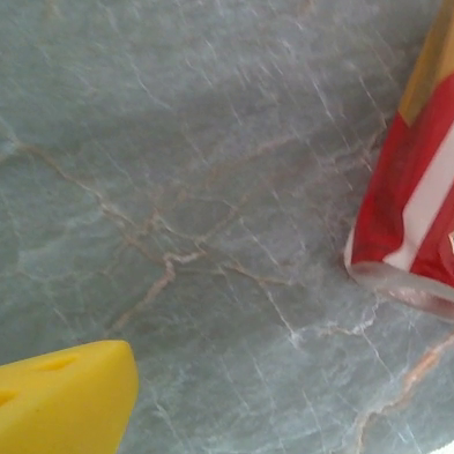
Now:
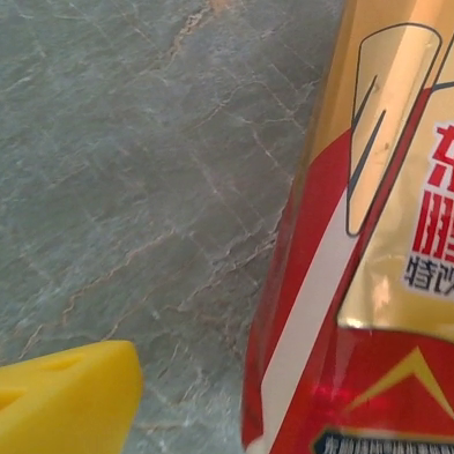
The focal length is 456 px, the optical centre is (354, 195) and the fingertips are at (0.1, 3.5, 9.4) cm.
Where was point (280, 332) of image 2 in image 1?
[426, 169]
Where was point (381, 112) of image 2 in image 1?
out of view
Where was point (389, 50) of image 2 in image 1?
out of view
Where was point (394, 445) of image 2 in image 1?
out of view
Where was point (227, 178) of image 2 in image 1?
[337, 105]
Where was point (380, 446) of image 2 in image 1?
out of view
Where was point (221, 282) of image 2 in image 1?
[326, 181]
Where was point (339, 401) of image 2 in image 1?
out of view
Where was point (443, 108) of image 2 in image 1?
out of view
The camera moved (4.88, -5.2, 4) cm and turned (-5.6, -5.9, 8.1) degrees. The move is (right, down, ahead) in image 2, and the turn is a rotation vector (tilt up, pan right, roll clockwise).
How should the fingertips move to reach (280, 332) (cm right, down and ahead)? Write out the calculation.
Match in image 1: (426, 169)
Lens distortion: small
Corrected for the turn = (426, 169) rotated by (5.6, 5.9, -8.1) degrees = (468, 109)
Parallax in y = 109 − 332 = -223 px
Pixels from centre = 109 − 195 = -86 px
Depth = (focal length × move down − pixels from centre × move ahead) ÷ parallax = (456 × (-5.2) − (-86) × 4) ÷ (-223) = (-2371.2 − (-344)) ÷ (-223) = -2027.2 ÷ (-223) = 9.1 cm
Right of the camera = (x − centre x) × depth ÷ focal length = (280 − 354) × 9.1 ÷ 456 = -1.5 cm
Down from the camera = (y − centre y) × depth ÷ focal length = (332 − 195) × 9.1 ÷ 456 = 2.7 cm
From the fingertips = (right, down, depth) − fingertips = (-1.5, 2.7, 9.1) − (0.1, 3.5, 9.4) = (-1.6, -0.8, -0.3) cm
If I closed now, would that point be between the fingertips? yes
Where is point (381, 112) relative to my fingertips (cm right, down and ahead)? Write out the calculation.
Match in image 1: out of view, so can't triangulate
Depth ≈ 9.9 cm
Right of the camera = (x − centre x) × depth ÷ focal length = (381 − 354) × 9.9 ÷ 456 = 0.6 cm
Down from the camera = (y − centre y) × depth ÷ focal length = (112 − 195) × 9.9 ÷ 456 = -1.8 cm
From the fingertips = (right, down, depth) − fingertips = (0.6, -1.8, 9.9) − (0.1, 3.5, 9.4) = (0.5, -5.3, 0.5) cm
If I closed now, would that point be between the fingertips? no
